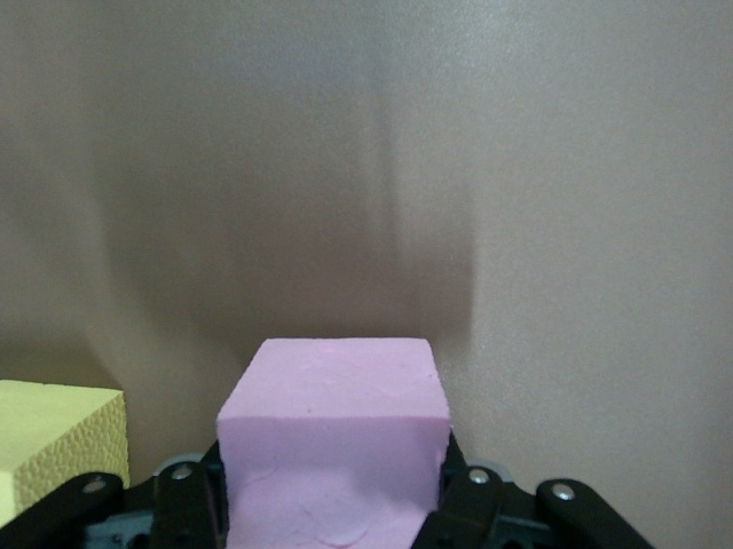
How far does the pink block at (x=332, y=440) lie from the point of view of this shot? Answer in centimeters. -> 11.8 cm
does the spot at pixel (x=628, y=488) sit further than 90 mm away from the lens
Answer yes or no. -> yes
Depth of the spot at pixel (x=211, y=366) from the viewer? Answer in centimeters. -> 18.9 cm
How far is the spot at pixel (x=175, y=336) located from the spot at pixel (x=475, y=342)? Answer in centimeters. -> 12.5 cm
